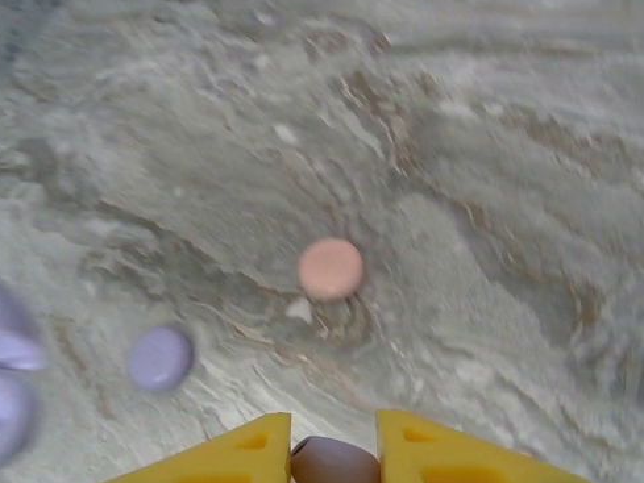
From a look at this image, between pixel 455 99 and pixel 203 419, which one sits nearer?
pixel 203 419

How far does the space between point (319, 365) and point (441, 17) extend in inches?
14.07

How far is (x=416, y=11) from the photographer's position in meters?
0.516

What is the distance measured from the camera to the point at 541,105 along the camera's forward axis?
421 millimetres

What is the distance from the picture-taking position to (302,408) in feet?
1.166

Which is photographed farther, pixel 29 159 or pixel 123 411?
pixel 29 159

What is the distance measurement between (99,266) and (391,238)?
0.264 meters

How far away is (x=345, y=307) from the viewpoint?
383 mm

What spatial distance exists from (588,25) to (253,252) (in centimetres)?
35.5

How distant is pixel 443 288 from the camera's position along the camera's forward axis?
37.0cm

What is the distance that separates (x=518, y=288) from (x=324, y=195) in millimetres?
173

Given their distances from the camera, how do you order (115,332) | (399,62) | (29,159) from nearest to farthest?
(115,332), (399,62), (29,159)

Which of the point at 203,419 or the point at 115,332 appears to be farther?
the point at 115,332

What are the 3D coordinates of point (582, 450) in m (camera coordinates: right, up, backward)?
(0.154, -0.124, -0.298)

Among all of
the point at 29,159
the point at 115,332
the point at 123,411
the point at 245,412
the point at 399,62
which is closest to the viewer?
the point at 245,412

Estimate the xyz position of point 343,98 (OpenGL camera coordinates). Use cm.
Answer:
(2.0, 13.5, -48.4)

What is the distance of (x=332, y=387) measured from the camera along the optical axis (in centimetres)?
35.7

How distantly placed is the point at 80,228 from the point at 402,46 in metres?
0.356

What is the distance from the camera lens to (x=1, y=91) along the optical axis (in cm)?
64.7

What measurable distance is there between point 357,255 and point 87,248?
263mm

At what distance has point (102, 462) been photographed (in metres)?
0.377

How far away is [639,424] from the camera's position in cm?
29.7

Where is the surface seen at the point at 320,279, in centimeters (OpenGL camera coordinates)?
(-0.1, -2.8, -37.9)
